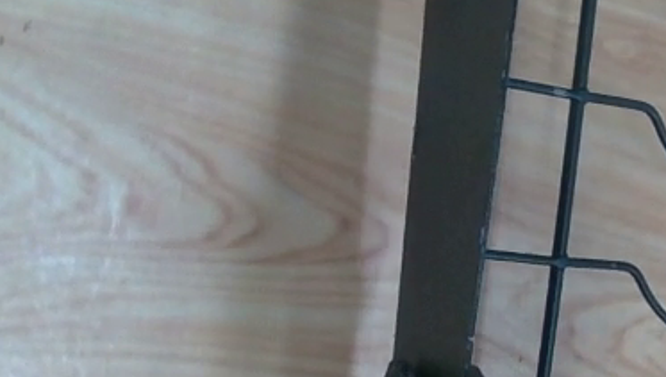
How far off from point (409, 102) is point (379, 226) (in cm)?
2.9

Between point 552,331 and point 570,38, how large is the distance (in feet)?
0.24

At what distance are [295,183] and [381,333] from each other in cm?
4.1

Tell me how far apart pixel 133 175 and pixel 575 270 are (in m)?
0.11

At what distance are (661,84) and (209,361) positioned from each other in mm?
129

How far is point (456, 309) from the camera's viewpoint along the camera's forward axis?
0.445 ft

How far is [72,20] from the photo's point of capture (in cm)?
17.0

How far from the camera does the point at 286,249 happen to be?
18.0 centimetres

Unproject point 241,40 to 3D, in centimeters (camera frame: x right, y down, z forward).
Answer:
(-1.9, -3.1, 17.5)

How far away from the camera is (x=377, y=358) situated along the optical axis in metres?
0.18

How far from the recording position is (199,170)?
0.576 feet

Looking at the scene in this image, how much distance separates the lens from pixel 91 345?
17.6 cm

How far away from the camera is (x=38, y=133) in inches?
6.72

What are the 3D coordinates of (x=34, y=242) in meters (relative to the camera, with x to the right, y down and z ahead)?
(-0.062, 0.012, 0.172)

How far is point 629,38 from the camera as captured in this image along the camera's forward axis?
0.19 meters

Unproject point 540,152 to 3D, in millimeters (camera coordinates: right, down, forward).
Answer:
(51, -9, 186)

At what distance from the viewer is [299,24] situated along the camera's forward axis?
17.6 centimetres
